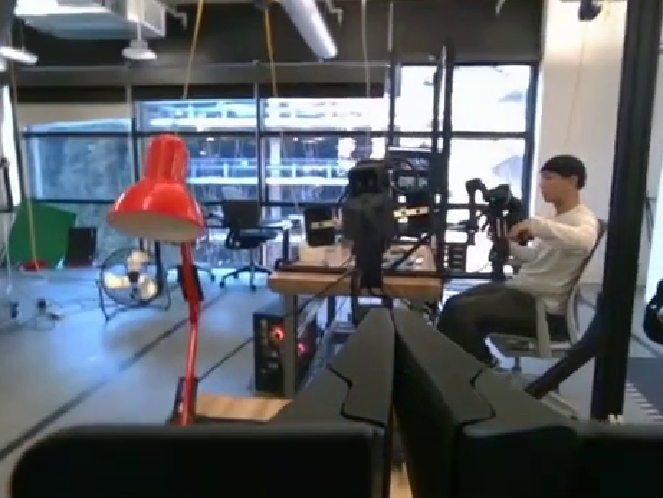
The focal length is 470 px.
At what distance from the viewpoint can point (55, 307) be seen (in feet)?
14.272

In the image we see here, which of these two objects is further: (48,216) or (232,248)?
(48,216)

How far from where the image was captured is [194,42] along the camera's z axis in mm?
5152

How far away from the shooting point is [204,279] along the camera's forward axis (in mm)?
5316

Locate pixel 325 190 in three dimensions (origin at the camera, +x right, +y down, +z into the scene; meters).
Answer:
(-0.059, -0.653, 5.258)

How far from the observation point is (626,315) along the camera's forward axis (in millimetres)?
666

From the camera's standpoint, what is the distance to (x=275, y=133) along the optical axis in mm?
5225

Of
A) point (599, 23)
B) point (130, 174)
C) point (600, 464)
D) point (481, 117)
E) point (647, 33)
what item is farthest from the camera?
point (130, 174)

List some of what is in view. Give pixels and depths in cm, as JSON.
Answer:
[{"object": "seated person", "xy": [551, 262], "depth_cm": 221.5}]

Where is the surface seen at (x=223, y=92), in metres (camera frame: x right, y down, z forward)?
(-1.201, -1.745, 5.263)

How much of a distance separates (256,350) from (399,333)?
2761 mm

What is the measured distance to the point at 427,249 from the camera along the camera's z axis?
8.174 ft

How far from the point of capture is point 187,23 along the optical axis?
5210 millimetres

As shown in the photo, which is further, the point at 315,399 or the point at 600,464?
the point at 315,399

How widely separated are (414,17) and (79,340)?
4444mm

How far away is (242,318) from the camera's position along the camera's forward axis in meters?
4.134

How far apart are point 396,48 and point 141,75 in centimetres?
285.6

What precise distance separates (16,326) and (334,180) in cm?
329.3
